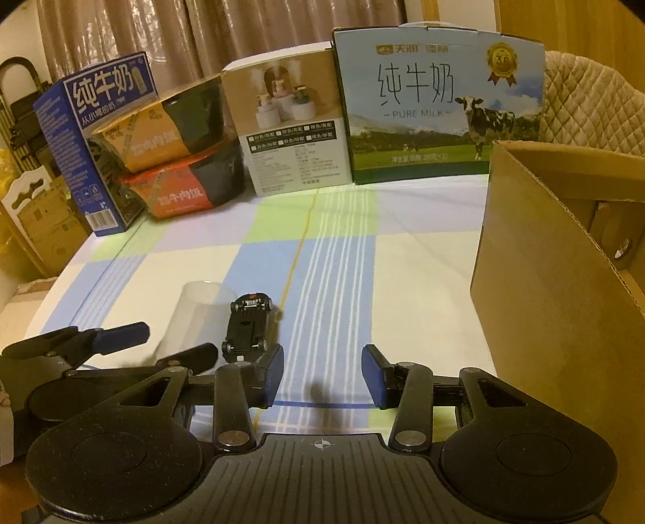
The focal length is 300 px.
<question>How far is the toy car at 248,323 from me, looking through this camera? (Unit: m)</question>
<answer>Maybe 0.221 meters.</answer>
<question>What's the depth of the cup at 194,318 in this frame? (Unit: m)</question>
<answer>The camera is 0.262 meters from the cup at 194,318.</answer>
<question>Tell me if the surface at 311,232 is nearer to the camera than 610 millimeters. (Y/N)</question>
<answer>Y.</answer>
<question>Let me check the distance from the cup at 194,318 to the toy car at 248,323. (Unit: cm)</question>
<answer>That's roughly 7.5 centimeters.</answer>
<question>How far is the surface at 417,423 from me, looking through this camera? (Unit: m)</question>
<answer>Around 0.063 meters.</answer>
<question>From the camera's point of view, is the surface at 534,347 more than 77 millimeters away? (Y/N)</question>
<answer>Y.</answer>
